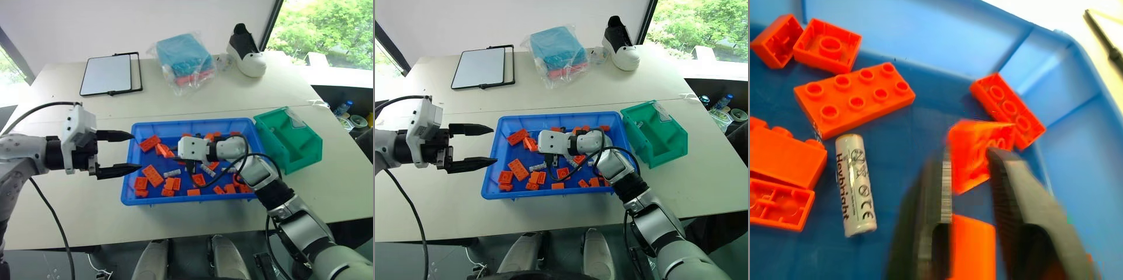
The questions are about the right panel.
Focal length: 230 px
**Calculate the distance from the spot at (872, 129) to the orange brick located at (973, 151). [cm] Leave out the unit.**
6

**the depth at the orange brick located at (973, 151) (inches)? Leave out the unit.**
5

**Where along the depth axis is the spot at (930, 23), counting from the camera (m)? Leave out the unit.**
0.16

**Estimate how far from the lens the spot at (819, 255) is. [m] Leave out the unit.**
0.10

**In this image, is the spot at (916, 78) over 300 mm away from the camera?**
Nope

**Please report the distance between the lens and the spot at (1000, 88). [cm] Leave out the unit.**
19

